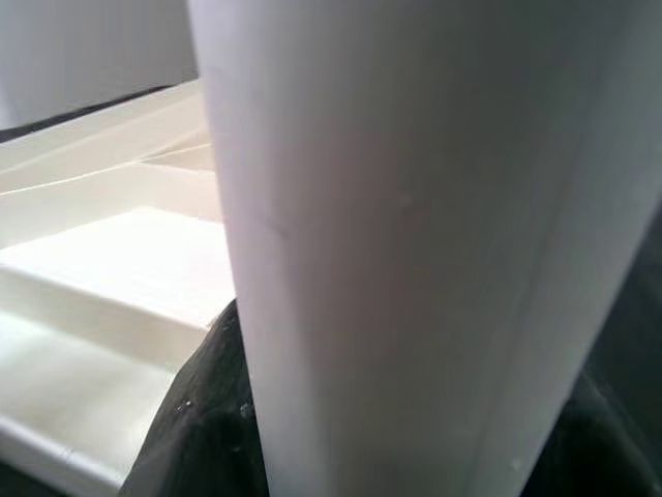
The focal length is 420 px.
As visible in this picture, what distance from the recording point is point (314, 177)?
52mm

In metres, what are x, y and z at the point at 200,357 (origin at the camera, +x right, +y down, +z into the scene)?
(-0.021, 0.019, 0.067)

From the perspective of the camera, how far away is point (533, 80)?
44 millimetres

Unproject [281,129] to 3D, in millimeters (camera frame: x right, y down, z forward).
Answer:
(-6, -14, 52)

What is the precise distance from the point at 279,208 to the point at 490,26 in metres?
0.03

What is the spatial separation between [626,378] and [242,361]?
0.204ft

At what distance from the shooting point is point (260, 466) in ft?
0.21

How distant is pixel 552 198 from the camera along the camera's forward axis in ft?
0.16

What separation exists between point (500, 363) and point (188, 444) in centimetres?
4.4

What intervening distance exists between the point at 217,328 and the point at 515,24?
0.197 feet

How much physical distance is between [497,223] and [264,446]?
0.157ft

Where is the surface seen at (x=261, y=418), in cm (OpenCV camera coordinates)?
(-1.1, 2.7, 6.5)

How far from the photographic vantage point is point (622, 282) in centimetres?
6.9

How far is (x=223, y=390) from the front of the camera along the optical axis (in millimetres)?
61

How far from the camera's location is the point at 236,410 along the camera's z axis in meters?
0.06

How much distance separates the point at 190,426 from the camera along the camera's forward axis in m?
0.06

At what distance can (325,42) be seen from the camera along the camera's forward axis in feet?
0.15

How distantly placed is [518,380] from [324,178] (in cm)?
4.0
